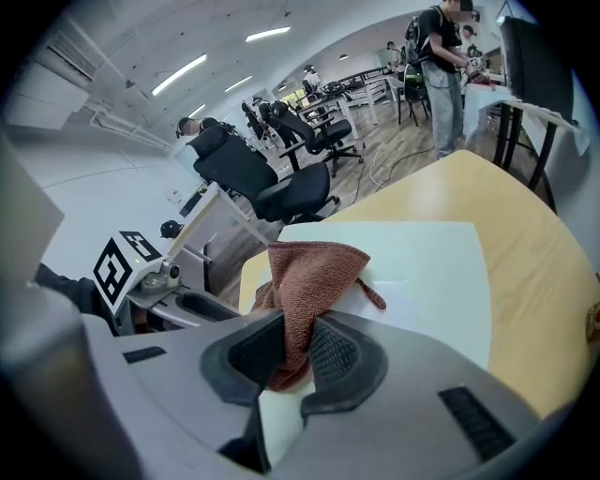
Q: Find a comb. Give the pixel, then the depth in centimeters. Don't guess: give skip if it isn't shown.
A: skip
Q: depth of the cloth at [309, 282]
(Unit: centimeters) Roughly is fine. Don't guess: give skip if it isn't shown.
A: 9 centimetres from the camera.
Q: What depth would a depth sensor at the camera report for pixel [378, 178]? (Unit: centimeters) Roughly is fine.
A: Pixel [378, 178] sits about 125 centimetres away.
